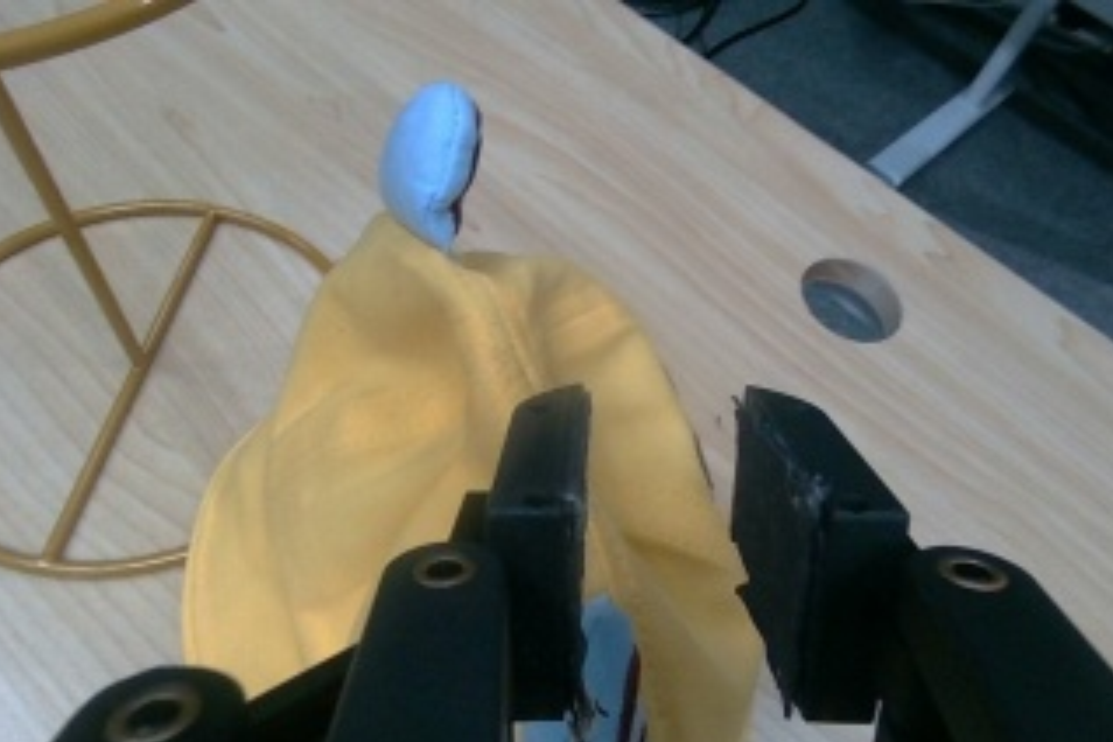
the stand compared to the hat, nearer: The hat.
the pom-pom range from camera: 15 centimetres.
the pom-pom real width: 2 centimetres.
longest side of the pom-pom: 3 centimetres.
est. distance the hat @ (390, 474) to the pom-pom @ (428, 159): 7 centimetres.
